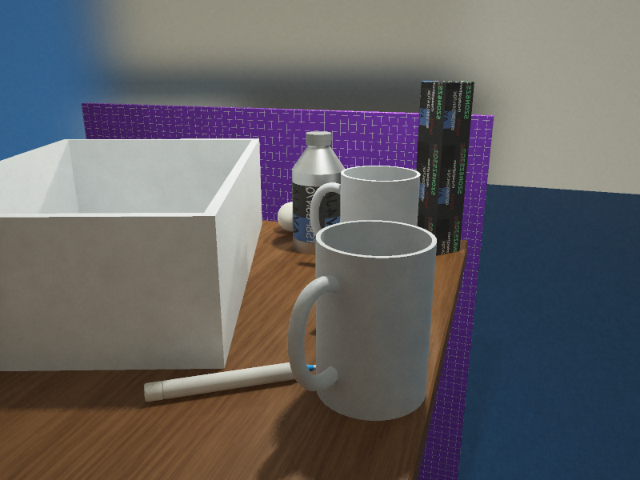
- Does the mug seen at (368, 318) lie beyond 60cm of the camera?
- no
- The box seen at (443, 159) — depth?
- around 61.3cm
- Estimate the camera's range to the marker seen at (218, 382).
- around 37.9cm
- Tell me how far into the scene the spot at (474, 134) sits, measured from the camera.
- around 99.2cm
